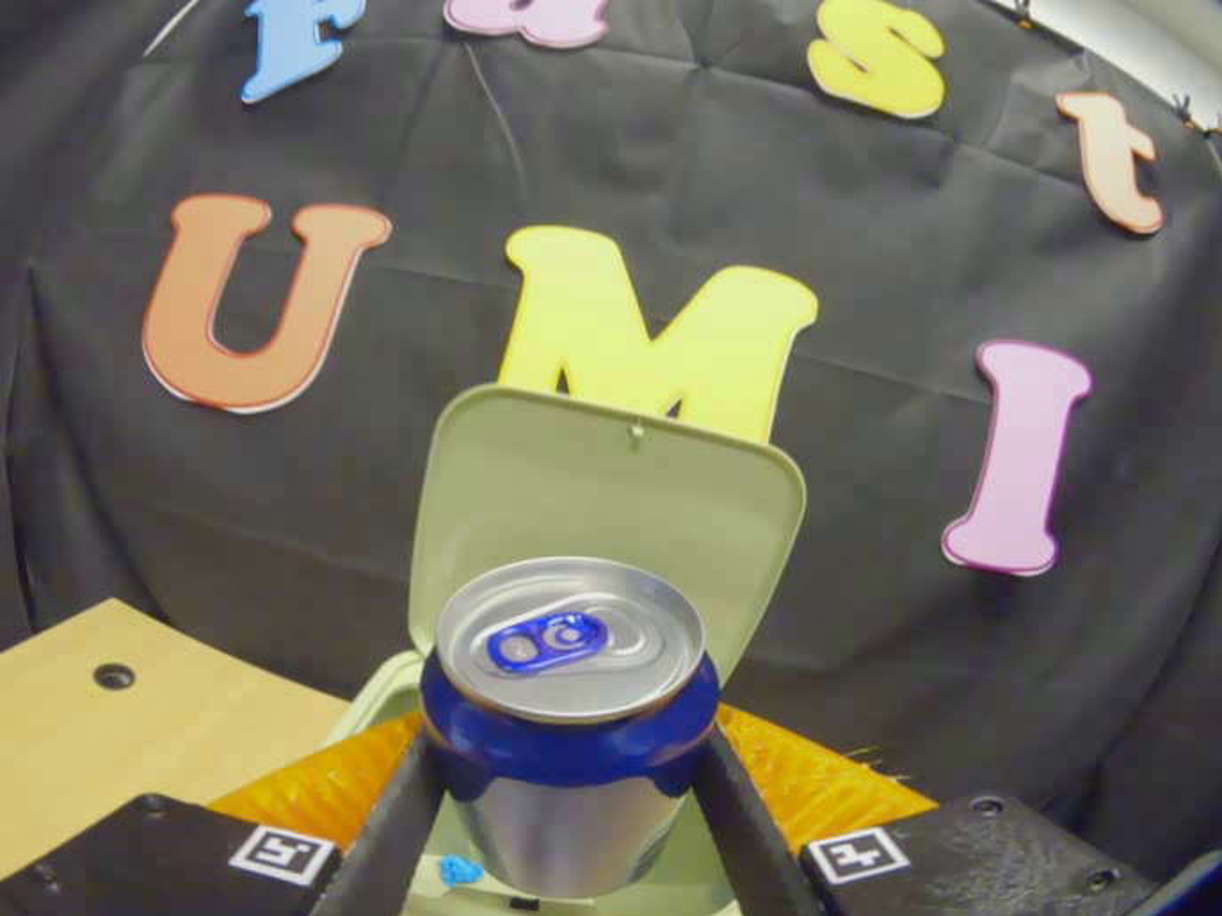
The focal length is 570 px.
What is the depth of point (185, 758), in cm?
39.3
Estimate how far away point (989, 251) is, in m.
0.49
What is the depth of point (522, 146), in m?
0.56
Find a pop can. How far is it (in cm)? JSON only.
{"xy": [564, 678], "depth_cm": 10.1}
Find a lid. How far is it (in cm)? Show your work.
Position in the image: (564, 479)
Endpoints: (421, 511), (781, 564)
Span in pixels = √((781 - 421)² + (564 - 511)²) = 364 px
Actual span ≈ 19.3 cm
Depth = focal length × actual span / span in pixels = 570 × 19.3 / 364 = 30.2 cm
